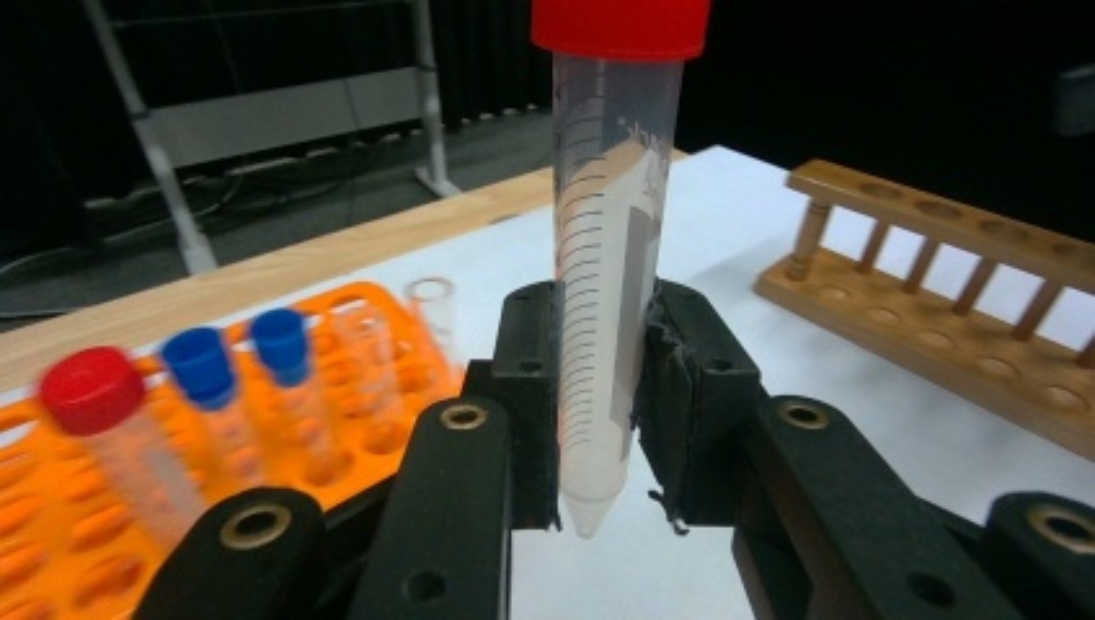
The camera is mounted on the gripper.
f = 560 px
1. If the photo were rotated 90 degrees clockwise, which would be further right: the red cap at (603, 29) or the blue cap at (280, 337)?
the red cap
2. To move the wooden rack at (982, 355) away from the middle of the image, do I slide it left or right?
right
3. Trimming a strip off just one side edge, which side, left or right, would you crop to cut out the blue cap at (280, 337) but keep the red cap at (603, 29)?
left
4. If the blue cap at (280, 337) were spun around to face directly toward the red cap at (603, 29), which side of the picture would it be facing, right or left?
right
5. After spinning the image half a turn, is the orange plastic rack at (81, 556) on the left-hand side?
no
